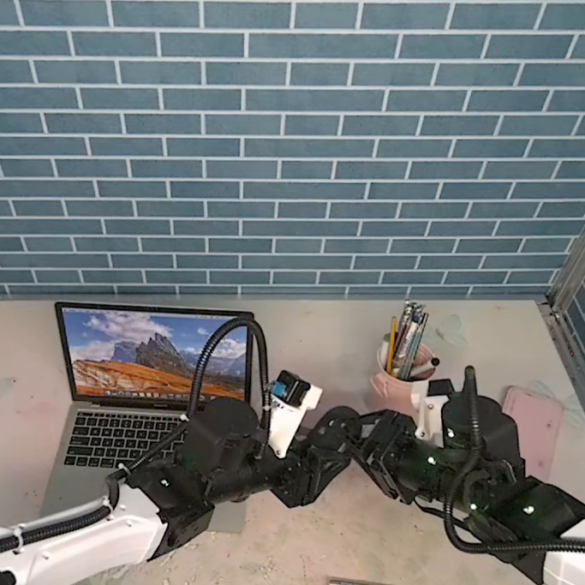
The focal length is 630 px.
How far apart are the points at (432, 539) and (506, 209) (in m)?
0.59
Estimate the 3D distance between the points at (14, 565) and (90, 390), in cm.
59.5
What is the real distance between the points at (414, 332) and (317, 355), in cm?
21.8
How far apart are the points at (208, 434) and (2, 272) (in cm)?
78.5
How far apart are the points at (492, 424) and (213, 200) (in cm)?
66.4
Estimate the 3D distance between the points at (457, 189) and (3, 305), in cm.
89.1
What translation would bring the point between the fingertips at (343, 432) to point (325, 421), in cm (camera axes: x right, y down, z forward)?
-2.2, -1.4, 0.3
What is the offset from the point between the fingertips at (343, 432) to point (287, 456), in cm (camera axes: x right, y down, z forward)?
-7.8, 1.6, -8.1
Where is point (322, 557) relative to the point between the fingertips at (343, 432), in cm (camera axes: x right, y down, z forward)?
-1.2, 19.3, 11.4
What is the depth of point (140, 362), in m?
1.00
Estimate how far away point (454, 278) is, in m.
1.24
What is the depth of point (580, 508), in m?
0.58
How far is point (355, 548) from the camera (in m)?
0.92
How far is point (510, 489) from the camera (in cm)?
60.3
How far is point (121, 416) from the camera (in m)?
1.05
